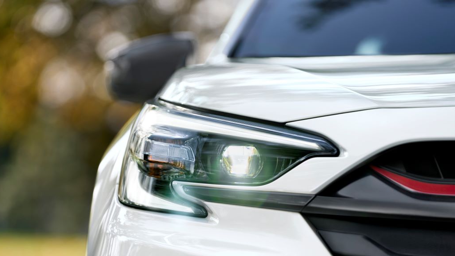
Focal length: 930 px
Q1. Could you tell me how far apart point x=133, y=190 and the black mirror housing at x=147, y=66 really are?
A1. 0.72 m

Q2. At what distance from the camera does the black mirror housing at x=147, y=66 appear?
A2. 2.43 m

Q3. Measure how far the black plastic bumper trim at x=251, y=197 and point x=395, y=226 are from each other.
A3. 0.26 m

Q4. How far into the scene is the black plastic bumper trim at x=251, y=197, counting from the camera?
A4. 1.69 m

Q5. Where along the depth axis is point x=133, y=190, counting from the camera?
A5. 1.79 m

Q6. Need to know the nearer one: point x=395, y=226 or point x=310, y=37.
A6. point x=395, y=226

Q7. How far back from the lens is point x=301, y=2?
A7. 2.62 m

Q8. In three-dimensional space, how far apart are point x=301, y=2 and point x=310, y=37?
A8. 0.17 m

